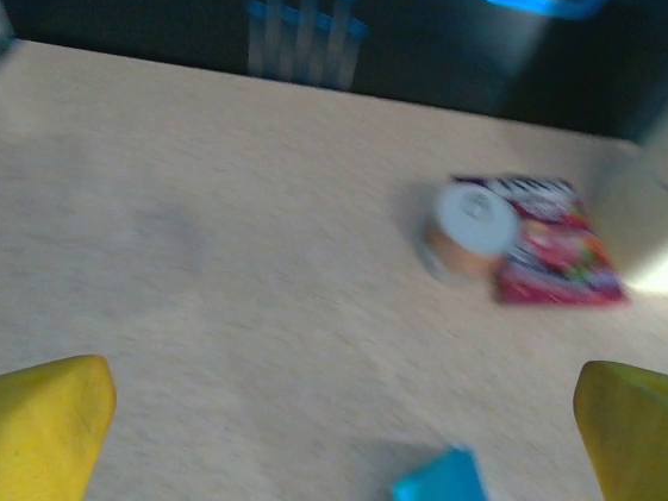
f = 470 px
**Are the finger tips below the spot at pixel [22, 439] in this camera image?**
No

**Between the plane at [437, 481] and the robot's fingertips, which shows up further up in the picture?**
The robot's fingertips

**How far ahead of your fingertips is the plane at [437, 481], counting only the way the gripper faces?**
12.9 cm

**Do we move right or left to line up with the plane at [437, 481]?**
Right

